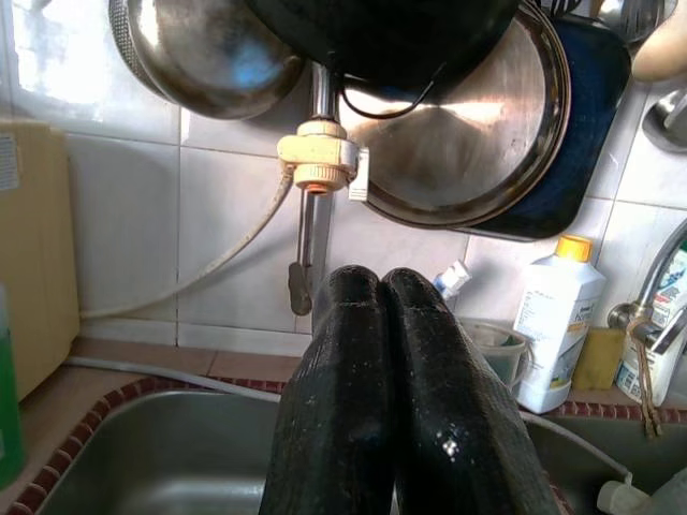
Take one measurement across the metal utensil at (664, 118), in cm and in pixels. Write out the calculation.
Actual size ~ 6.5 cm
Endpoints: (664, 97), (664, 149)
Size in pixels = 149 - 97 = 52 px
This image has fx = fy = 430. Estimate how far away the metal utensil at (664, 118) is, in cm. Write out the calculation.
Distance = focal length * actual size / size in pixels = 430 * 6.5 / 52 = 53.8 cm
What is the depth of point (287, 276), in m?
0.581
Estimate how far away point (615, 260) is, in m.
0.616
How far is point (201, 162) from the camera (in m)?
0.532
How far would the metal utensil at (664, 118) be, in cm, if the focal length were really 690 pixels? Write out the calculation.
Distance = focal length * actual size / size in pixels = 690 * 6.5 / 52 = 86.2 cm
